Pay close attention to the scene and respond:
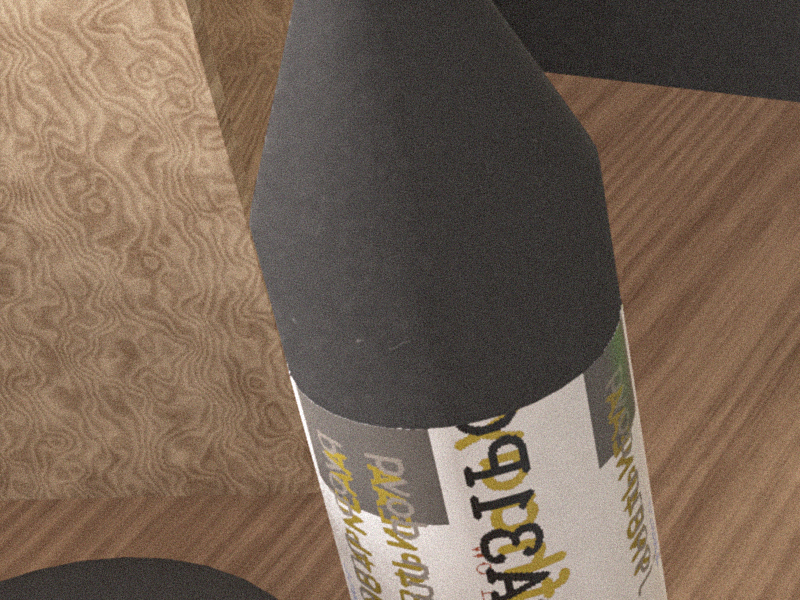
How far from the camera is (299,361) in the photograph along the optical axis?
1.354 ft

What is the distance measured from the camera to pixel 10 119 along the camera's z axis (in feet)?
1.871

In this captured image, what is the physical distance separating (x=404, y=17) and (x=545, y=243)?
53mm

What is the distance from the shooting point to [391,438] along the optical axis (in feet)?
1.332

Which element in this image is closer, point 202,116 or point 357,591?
point 357,591

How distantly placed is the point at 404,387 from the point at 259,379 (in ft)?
0.718

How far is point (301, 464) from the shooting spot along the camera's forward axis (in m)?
0.628

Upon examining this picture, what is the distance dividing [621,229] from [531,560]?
32.4 cm

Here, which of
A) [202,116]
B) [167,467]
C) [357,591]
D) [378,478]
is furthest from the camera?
[167,467]

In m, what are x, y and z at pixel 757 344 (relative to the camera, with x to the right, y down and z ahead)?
(0.121, 0.015, 0.655)

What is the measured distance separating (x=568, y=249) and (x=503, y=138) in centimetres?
2.8

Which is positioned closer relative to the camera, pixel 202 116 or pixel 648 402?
pixel 202 116

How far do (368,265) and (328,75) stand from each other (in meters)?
0.038

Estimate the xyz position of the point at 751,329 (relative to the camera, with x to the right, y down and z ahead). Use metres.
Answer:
(0.121, 0.010, 0.663)

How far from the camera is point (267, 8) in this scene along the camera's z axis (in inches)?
33.77

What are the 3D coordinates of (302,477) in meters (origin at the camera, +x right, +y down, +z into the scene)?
(-0.032, 0.058, 0.631)

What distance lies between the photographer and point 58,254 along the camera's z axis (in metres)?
0.596

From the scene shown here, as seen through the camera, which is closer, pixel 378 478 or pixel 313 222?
pixel 313 222

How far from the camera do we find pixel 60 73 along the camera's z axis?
1.830 ft

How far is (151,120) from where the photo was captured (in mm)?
561

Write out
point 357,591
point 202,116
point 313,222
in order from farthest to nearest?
point 202,116 → point 357,591 → point 313,222

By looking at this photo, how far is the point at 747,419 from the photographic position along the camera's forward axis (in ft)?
2.044

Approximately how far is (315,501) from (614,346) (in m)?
0.232
